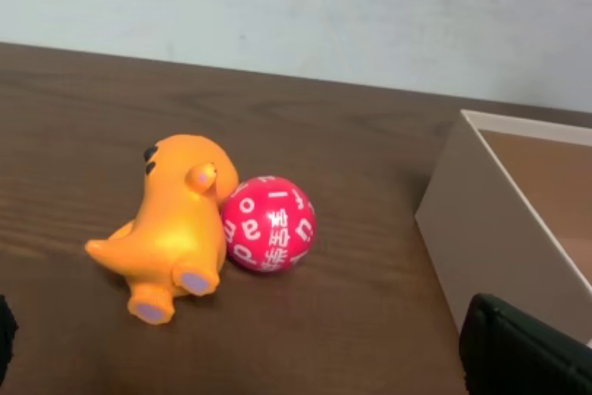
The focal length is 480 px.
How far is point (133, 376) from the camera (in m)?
0.25
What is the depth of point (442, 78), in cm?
61.3
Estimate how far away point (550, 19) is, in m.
0.57
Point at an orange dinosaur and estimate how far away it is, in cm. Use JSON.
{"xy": [164, 250], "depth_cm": 25.3}
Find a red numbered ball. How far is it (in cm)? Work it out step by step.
Position in the image: (269, 214)
Opposite edges: (268, 177), (268, 271)
Apparent size = 271 - 177 = 94 px
Physical size ≈ 5.9 cm
Distance from the camera = focal length * physical size / apparent size = 480 * 5.9 / 94 = 30.1 cm
